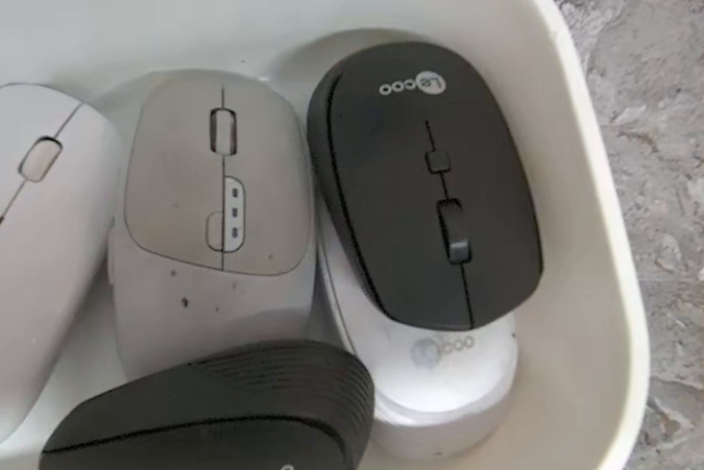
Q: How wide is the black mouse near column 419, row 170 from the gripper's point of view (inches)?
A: Width-wise, the black mouse near column 419, row 170 comes in at 2.3 inches.
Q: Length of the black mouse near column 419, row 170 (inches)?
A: Tip to tip, the black mouse near column 419, row 170 measures about 3.4 inches.
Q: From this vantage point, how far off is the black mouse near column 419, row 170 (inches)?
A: The depth of the black mouse near column 419, row 170 is 7.4 inches.
